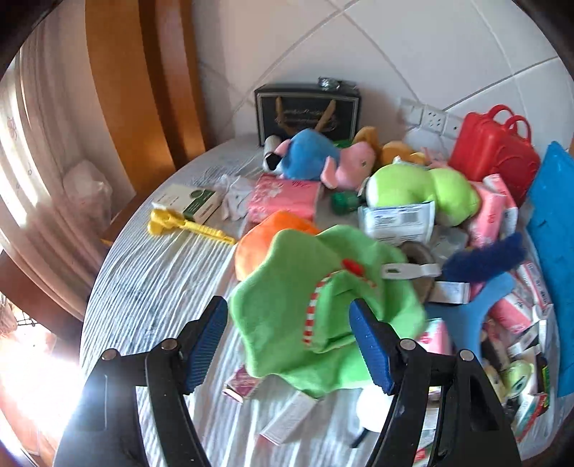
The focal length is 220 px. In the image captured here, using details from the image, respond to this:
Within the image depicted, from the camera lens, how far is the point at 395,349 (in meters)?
0.07

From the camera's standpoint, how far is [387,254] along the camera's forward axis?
0.777 ft

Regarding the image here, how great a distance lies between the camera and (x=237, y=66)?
0.51 metres

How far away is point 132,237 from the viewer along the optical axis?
15.33 inches

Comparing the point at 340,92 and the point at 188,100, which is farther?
the point at 188,100

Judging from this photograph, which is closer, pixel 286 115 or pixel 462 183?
pixel 462 183

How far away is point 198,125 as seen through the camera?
58.2 cm

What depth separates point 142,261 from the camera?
1.146 ft

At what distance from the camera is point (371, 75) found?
1.496 ft

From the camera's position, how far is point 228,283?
31.9 cm

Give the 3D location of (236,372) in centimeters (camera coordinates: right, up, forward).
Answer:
(-5.6, -14.7, 21.8)

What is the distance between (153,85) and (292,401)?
798 mm

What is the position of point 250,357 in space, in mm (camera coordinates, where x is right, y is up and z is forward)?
(-32, -103, 180)

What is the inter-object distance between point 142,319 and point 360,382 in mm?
316

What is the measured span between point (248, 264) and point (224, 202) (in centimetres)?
20.3

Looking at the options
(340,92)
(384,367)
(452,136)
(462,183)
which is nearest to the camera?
(384,367)

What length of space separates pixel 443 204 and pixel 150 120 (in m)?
0.79

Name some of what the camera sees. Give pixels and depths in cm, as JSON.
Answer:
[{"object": "lime-green frog plush", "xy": [419, 186], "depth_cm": 28.6}, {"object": "dark gift bag", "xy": [306, 109], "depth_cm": 48.7}, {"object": "green star-shaped plush", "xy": [308, 305], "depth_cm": 19.5}, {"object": "cluttered table", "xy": [150, 287], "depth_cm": 31.4}, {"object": "pink tissue pack", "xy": [283, 200], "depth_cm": 35.9}, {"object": "orange plush", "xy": [265, 233], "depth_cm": 26.6}]
